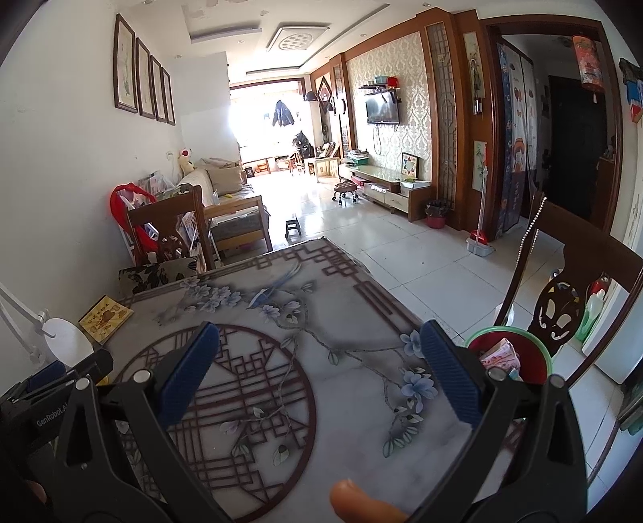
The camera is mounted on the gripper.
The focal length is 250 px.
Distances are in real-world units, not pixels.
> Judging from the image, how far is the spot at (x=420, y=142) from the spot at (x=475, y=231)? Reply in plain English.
4.1 feet or so.
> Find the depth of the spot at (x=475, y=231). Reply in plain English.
Somewhere near 6.6 feet.
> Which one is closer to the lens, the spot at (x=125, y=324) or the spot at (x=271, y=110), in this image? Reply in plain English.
That would be the spot at (x=125, y=324).
